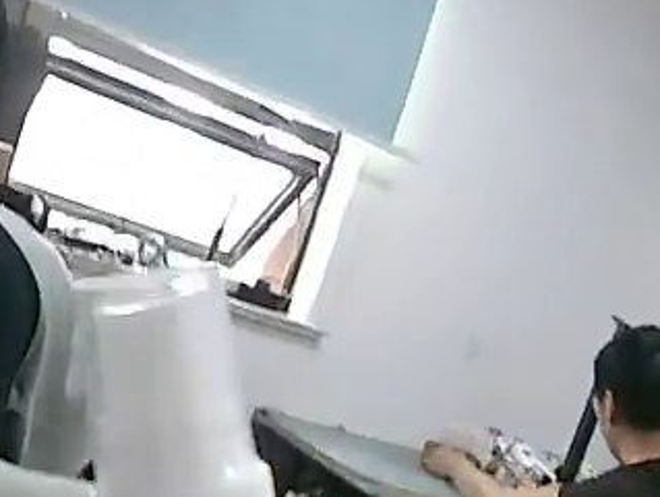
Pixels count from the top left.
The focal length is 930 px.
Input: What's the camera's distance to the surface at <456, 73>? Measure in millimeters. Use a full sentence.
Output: The camera is separated from the surface at <456, 73> by 2498mm.
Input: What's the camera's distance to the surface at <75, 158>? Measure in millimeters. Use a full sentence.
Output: The camera is separated from the surface at <75, 158> by 2082mm.
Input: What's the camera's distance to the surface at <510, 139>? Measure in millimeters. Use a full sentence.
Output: The camera is separated from the surface at <510, 139> by 2605mm.
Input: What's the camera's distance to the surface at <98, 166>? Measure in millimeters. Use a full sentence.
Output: The camera is separated from the surface at <98, 166> by 2110mm.
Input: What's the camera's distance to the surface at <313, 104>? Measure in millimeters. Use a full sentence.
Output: The camera is separated from the surface at <313, 104> by 2211mm.
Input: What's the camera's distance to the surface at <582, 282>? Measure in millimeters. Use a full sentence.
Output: The camera is separated from the surface at <582, 282> by 2781mm.
